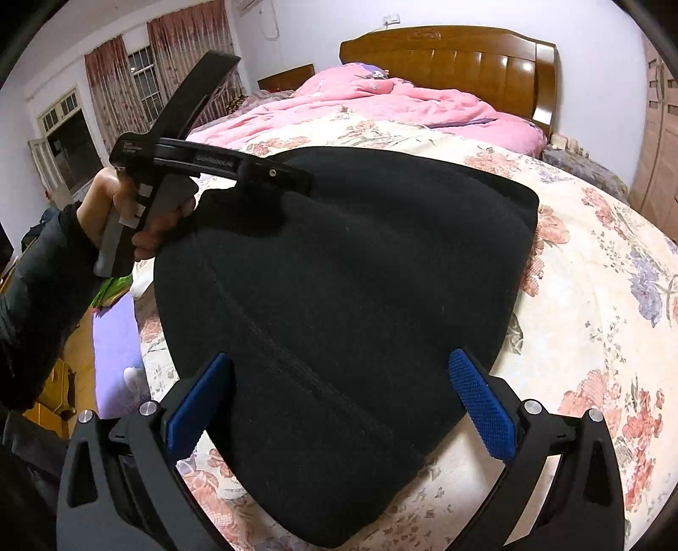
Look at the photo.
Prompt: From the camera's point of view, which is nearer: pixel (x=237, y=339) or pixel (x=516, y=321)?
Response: pixel (x=237, y=339)

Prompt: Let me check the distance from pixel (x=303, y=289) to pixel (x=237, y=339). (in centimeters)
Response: 4.0 centimeters

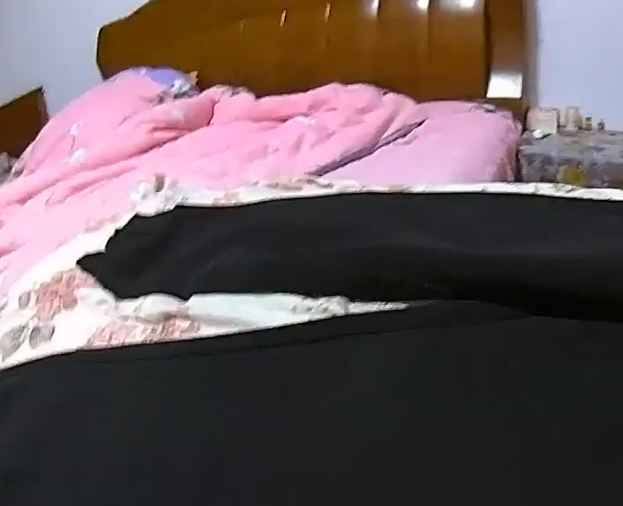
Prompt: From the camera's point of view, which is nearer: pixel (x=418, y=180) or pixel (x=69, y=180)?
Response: pixel (x=418, y=180)

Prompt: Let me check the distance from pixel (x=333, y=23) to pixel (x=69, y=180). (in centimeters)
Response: 102.0 centimeters

